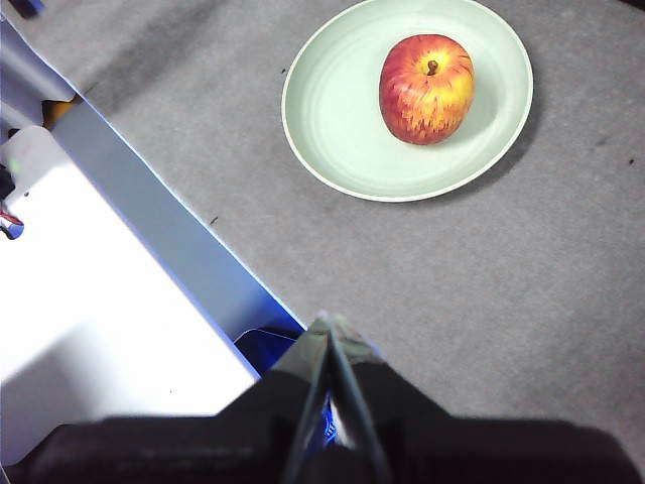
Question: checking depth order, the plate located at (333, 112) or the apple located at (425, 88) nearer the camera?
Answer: apple

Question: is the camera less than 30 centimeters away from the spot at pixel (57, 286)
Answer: nope

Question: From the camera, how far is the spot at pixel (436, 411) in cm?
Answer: 8.0

